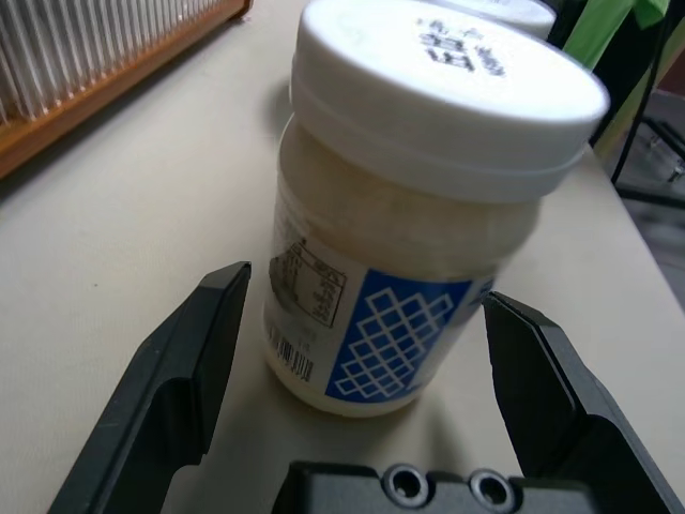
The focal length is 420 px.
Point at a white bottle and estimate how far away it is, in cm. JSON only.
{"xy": [439, 120], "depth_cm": 6.1}
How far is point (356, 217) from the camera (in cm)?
7.5
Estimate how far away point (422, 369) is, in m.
0.107
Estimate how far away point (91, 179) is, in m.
0.177
